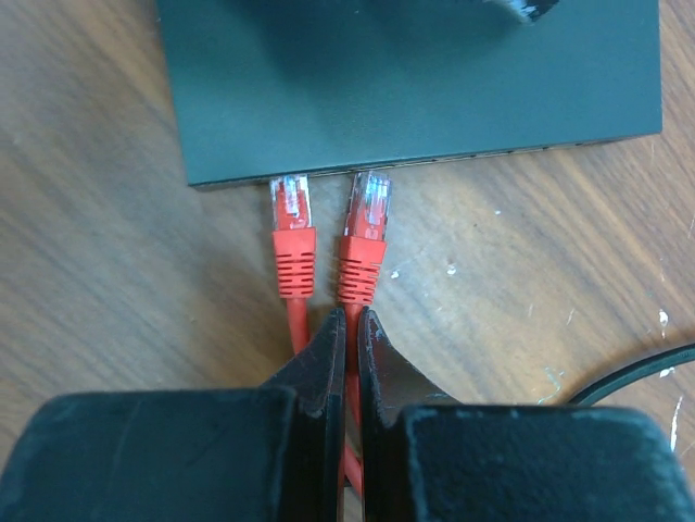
Input: Need to know the nearer one: the spot at pixel (x=620, y=193) or the spot at pixel (x=177, y=264).
Output: spot at pixel (x=177, y=264)
Input: Under 98 mm from the camera, the spot at pixel (x=623, y=219)? (yes/no)
Output: No
Input: What's the length of the vector from the spot at pixel (x=620, y=193) to the spot at pixel (x=354, y=309)? Report lengths in mm. Number only.
Output: 124
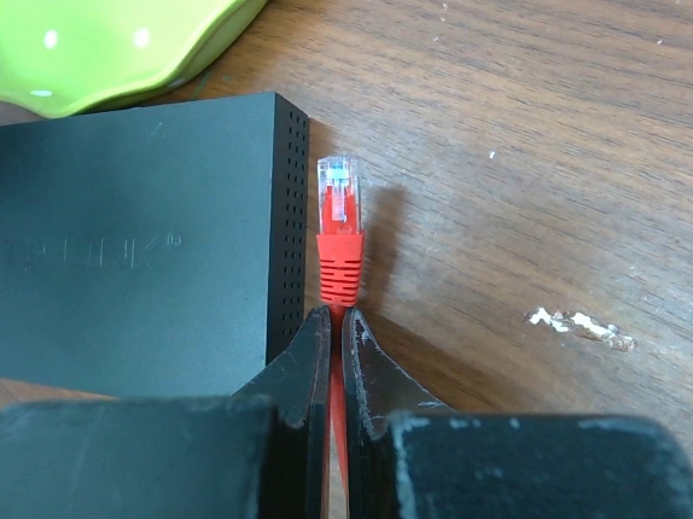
Input: Need to know the nearer one: the spot at pixel (x=359, y=388) or the spot at pixel (x=175, y=156).
Output: spot at pixel (x=359, y=388)
Input: Under 64 mm from the camera, the spot at pixel (x=314, y=365)? (yes/no)
Output: No
Input: What's the length of the vector from the spot at pixel (x=478, y=291) to the spot at pixel (x=175, y=156)? Report lengths in mm. Number only.
Output: 105
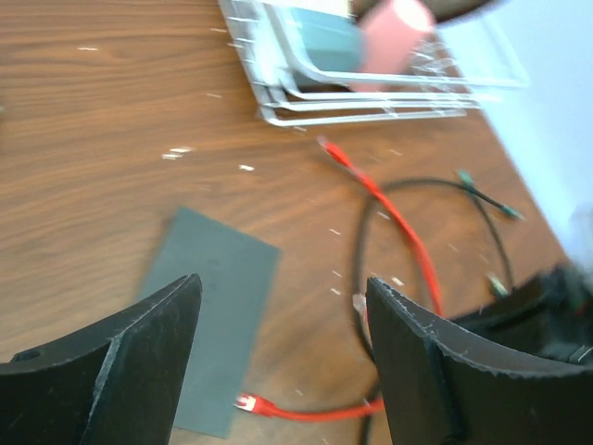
Input: Need to know the nearer one: the spot at pixel (x=96, y=318) or the spot at pixel (x=230, y=82).
Output: spot at pixel (x=96, y=318)
Input: Under 400 mm from the camera, the spot at pixel (x=562, y=353)? (yes/no)
Output: Yes
Input: What's the length of the vector from the spot at pixel (x=230, y=82) to the spot at pixel (x=225, y=196)? Report lengths in mm. Number only.
Output: 145
